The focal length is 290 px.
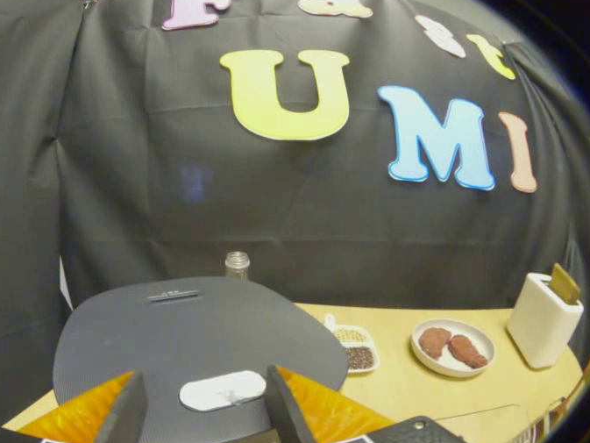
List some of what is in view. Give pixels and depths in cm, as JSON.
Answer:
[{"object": "pale oval button", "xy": [223, 391], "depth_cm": 12.6}, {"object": "dark grey round rice cooker", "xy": [197, 354], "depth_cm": 15.5}]

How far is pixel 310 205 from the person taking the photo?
0.724 meters

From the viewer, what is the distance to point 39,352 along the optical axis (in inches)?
18.36

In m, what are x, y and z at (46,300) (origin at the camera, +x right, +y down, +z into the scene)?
(-0.704, 0.254, 0.541)

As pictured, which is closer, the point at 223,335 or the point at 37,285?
the point at 223,335

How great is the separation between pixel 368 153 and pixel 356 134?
6.2 centimetres

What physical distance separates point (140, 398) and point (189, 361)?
0.164 ft

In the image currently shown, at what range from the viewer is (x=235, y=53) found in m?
0.659

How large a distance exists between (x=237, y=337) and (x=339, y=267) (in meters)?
0.596

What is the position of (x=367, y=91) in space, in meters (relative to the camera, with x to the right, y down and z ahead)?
(0.232, -0.405, 0.693)

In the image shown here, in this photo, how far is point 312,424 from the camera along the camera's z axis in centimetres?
8.5

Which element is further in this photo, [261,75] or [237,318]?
[261,75]

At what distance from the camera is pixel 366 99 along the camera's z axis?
69.5 centimetres

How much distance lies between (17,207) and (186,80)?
2.067 ft

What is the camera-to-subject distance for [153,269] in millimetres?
727

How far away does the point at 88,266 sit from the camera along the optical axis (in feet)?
2.307

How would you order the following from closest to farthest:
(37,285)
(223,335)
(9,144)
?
(223,335) → (9,144) → (37,285)

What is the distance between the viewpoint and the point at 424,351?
455 mm
